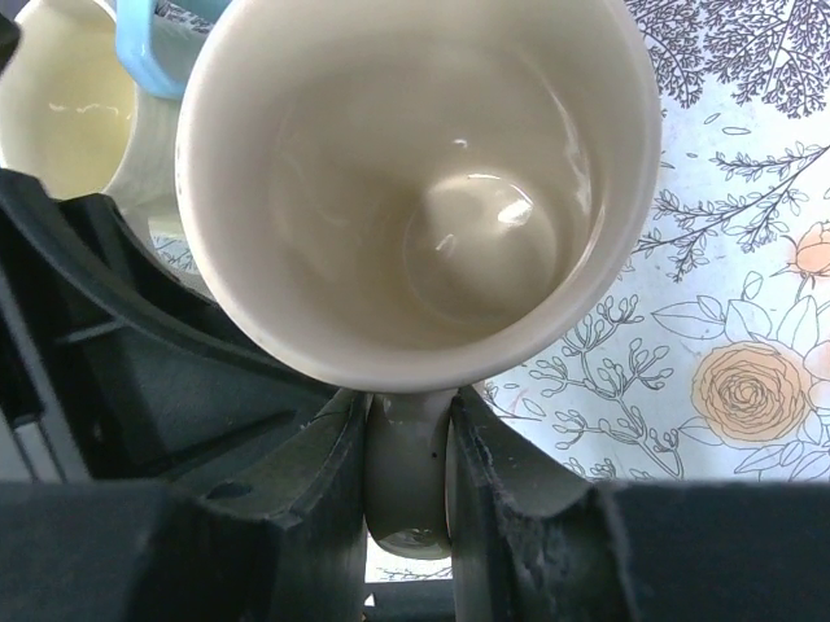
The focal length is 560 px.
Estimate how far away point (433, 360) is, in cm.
10.4
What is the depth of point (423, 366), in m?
0.103
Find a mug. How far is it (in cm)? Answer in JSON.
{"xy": [416, 167], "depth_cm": 15.1}
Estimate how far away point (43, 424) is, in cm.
12.4
